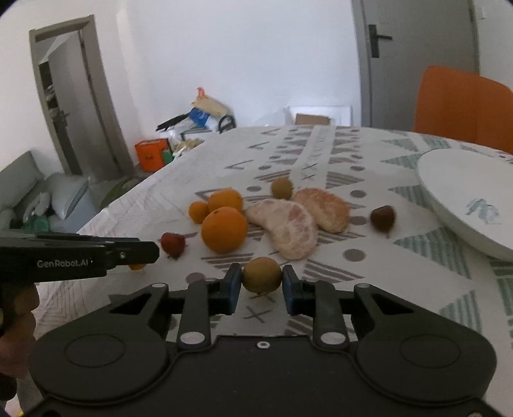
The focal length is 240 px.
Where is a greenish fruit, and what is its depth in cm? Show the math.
Location: (261, 275)
Opposite edges: (260, 294), (264, 257)
Apparent size = sqrt((264 - 260)^2 + (294 - 257)^2) = 37 px
Real size: about 2.1 cm
Distance from the camera = focal length * real size / apparent size = 240 * 2.1 / 37 = 13.6 cm
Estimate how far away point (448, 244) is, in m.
0.168
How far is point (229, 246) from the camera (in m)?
0.206
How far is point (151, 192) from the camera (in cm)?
33.5
